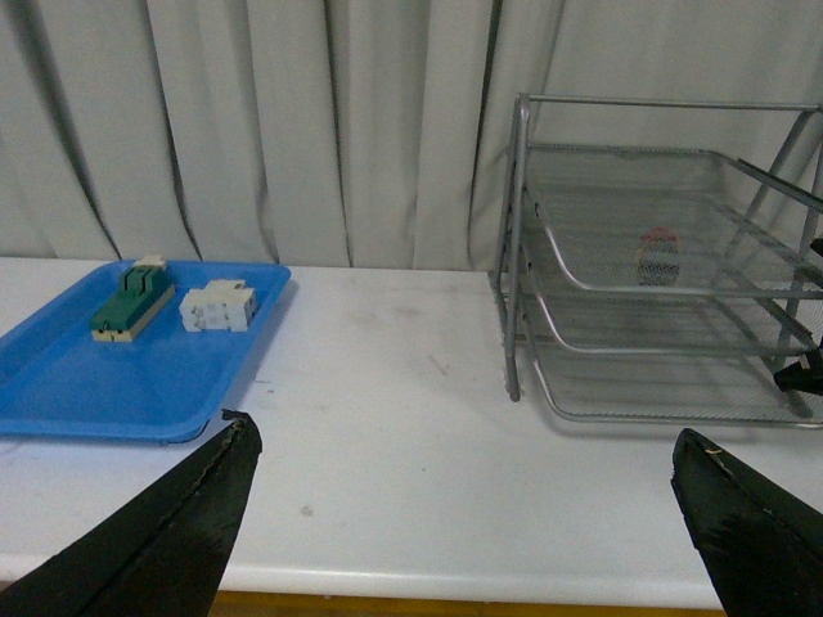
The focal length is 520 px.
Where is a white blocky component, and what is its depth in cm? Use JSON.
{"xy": [215, 309], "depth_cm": 58.6}
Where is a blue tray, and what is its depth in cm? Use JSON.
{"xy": [104, 360], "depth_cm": 54.8}
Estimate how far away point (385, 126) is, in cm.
62.6
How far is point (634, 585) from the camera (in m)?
0.34
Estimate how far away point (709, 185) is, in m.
0.66
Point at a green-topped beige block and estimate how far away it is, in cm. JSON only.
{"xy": [133, 302], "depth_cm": 59.7}
